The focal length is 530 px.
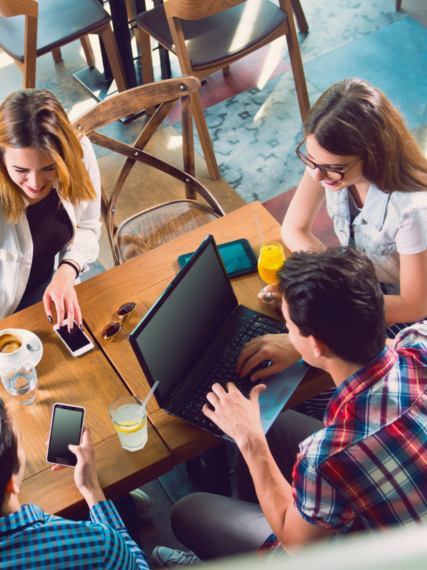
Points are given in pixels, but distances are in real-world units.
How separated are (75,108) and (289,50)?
54.7 inches

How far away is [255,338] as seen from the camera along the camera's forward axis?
145 centimetres

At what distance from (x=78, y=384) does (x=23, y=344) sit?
0.18m

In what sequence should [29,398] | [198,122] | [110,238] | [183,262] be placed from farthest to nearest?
1. [198,122]
2. [110,238]
3. [183,262]
4. [29,398]

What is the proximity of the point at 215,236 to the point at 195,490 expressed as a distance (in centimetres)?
94

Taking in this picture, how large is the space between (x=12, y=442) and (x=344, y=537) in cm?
72

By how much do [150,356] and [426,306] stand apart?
33.6 inches

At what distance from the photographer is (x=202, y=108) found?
11.0 ft

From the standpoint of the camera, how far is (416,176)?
5.13 feet

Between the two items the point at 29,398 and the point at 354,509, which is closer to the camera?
the point at 354,509

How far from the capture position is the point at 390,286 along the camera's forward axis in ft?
5.85

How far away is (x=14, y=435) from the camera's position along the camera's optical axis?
108 centimetres

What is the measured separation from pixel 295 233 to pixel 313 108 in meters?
0.37

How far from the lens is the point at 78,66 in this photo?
369 cm

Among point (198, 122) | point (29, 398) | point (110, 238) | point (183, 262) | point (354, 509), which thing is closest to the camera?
point (354, 509)

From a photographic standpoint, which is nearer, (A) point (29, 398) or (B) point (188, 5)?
(A) point (29, 398)

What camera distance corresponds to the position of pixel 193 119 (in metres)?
3.17

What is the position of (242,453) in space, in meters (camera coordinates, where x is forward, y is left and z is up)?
(1.24, -0.07, -0.39)

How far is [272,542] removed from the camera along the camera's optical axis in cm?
125

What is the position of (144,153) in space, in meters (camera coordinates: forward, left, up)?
(2.11, 0.27, 0.52)

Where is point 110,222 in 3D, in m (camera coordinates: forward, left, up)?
(2.13, 0.41, 0.25)

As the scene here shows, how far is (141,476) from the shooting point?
127 cm

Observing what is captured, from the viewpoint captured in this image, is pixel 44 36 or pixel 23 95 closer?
pixel 23 95
